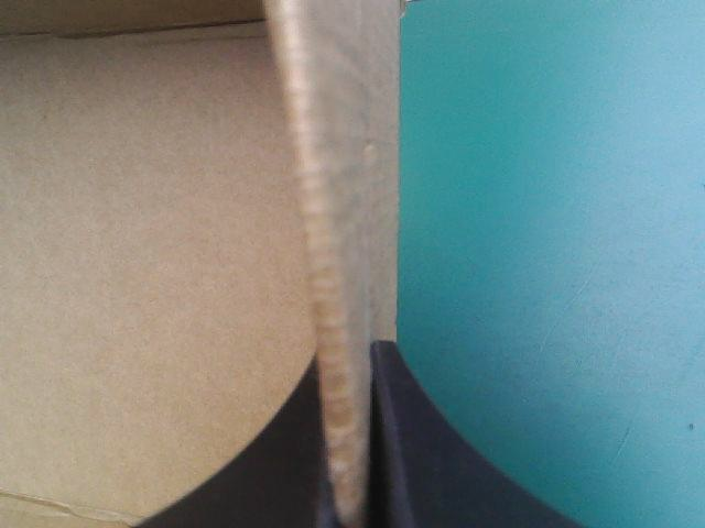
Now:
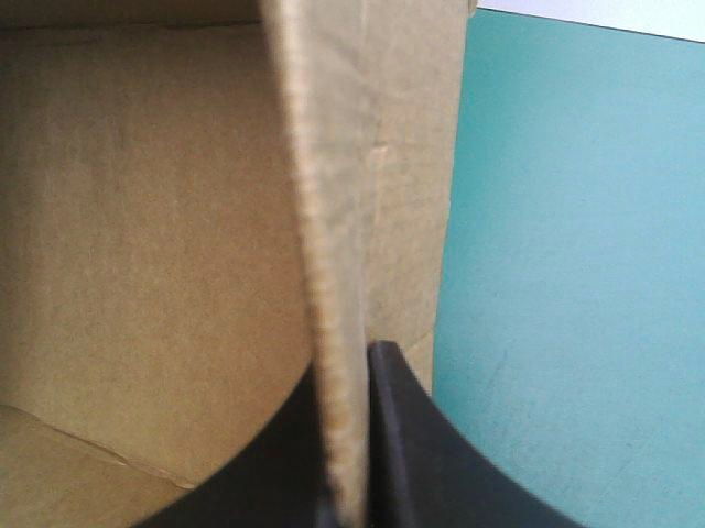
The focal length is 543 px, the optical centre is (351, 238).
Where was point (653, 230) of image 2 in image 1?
[583, 128]
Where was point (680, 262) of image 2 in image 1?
[604, 146]
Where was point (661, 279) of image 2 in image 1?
[590, 162]
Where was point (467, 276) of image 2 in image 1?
[451, 195]
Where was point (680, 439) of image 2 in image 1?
[608, 270]
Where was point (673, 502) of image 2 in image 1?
[605, 313]
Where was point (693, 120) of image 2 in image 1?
[610, 37]
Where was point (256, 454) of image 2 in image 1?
on the gripper
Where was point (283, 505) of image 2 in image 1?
on the gripper
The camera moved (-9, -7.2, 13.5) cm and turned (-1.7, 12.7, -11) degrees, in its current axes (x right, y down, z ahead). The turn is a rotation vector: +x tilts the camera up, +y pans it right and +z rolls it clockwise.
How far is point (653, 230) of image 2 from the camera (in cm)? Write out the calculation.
In image 1: (583, 128)
Lens distortion: small
Without the rotation = (583, 128) rotated by (1.7, -12.7, 11) degrees = (469, 152)
Shift in x = 469 - 653 = -184 px
Pixels from centre = 469 - 351 = 118 px
Depth = (focal length · move right - pixels from centre · move ahead) / shift = (543 · (-9) - 118 · 13.5) / (-184) = (-4887 - 1593) / (-184) = -6480 / (-184) = 35.2 cm
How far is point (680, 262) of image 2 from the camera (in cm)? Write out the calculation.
In image 1: (604, 146)
Lens distortion: small
Without the rotation = (604, 146) rotated by (1.7, -12.7, 11) degrees = (484, 172)
Shift in x = 484 - 680 = -196 px
Pixels from centre = 484 - 351 = 133 px
Depth = (focal length · move right - pixels from centre · move ahead) / shift = (543 · (-9) - 133 · 13.5) / (-196) = (-4887 - 1795.5) / (-196) = -6682.5 / (-196) = 34.1 cm
